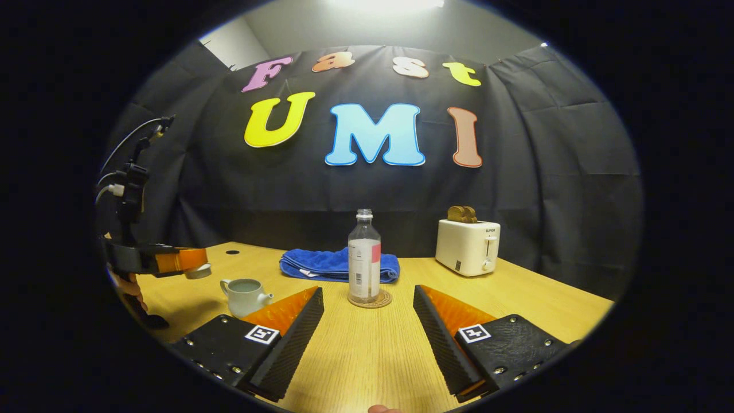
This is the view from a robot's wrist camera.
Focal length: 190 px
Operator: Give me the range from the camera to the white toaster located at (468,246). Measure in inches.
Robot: 16.9 in.
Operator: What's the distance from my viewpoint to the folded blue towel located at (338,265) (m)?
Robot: 0.475 m.
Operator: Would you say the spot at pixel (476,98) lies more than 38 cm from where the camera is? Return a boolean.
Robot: True
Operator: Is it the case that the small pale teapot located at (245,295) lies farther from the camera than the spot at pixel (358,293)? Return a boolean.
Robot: False
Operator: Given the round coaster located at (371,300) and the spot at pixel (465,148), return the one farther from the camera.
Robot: The spot at pixel (465,148).
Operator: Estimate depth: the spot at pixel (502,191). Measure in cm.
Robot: 62.9 cm.
